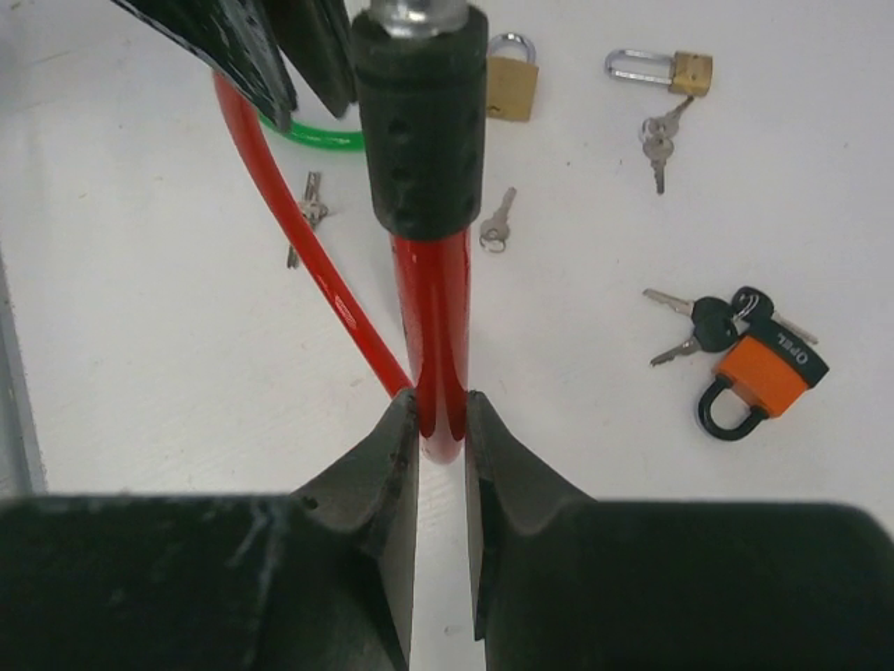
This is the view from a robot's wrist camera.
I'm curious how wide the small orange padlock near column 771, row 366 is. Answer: Width-wise, the small orange padlock near column 771, row 366 comes in at 4.1 centimeters.
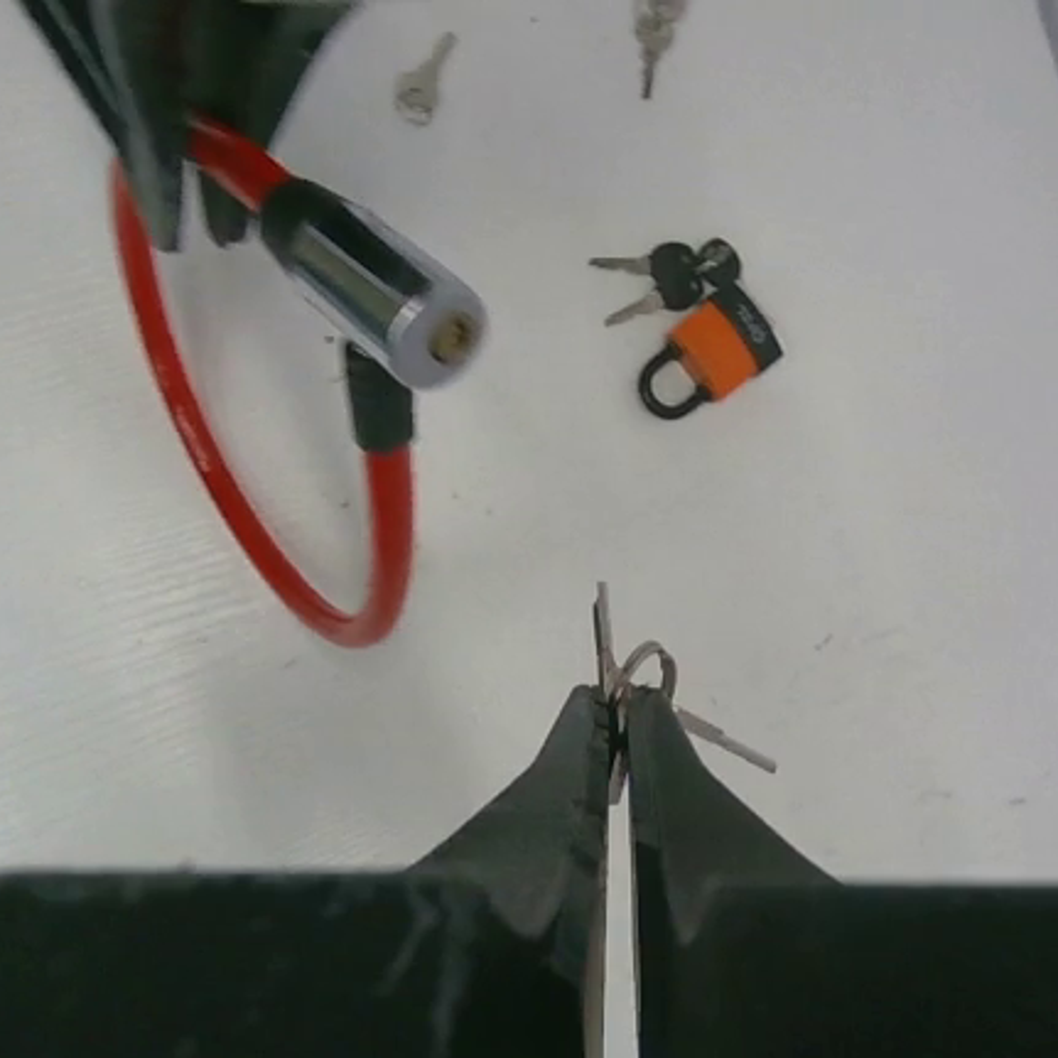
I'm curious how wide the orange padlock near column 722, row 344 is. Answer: Width-wise, the orange padlock near column 722, row 344 comes in at 4.2 centimeters.
